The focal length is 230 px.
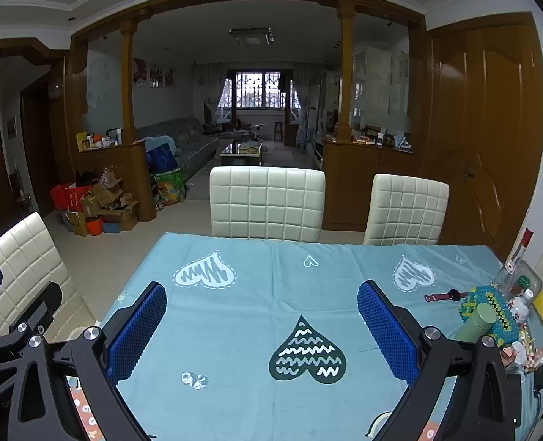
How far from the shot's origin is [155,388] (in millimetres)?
302

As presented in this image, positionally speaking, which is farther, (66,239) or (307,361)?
(66,239)

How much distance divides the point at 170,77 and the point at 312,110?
3341mm

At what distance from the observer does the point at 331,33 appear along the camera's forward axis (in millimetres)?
2783

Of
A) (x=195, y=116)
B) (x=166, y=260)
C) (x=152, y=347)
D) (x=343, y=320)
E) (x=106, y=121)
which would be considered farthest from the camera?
(x=195, y=116)

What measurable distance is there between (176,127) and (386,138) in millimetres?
4001

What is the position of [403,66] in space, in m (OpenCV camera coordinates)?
(1.411, -1.606, 1.763)

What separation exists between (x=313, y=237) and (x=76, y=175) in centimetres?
252.6

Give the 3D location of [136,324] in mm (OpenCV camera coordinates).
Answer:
(-55, 43, 78)

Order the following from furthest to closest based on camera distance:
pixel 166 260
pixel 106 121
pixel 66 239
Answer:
1. pixel 106 121
2. pixel 66 239
3. pixel 166 260

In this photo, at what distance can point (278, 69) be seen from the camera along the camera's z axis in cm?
477.6

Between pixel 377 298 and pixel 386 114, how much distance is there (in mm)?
2534

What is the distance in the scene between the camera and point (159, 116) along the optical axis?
149.17 inches

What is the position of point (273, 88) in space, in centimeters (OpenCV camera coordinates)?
(8.4, -318.8, 502.2)

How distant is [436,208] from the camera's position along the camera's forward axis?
81.9cm

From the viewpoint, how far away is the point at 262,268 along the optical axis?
62.9 cm

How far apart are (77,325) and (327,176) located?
2.08 metres

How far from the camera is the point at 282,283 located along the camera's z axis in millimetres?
580

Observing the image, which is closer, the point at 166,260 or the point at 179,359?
the point at 179,359

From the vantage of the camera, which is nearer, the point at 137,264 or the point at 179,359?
the point at 179,359

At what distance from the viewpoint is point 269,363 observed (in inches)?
15.02

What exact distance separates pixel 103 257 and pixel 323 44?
4.72 metres

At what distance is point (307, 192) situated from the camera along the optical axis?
781mm
